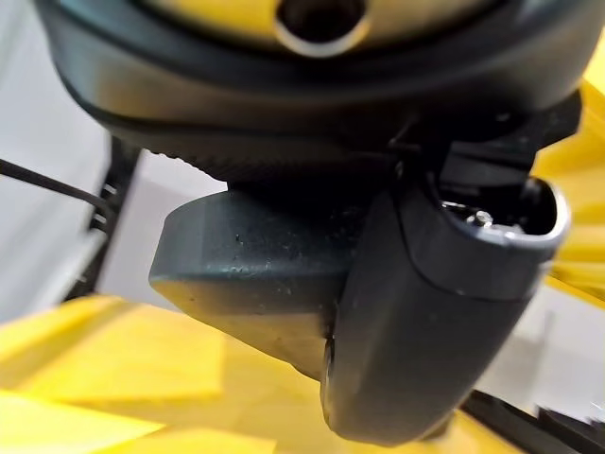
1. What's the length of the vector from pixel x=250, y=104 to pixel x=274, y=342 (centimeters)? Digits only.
8.2
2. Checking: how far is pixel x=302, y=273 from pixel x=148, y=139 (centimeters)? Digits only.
4.5
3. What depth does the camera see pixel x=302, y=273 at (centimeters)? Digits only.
7.4
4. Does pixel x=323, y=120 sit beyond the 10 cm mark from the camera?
No
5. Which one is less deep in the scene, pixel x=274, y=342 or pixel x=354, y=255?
pixel x=354, y=255
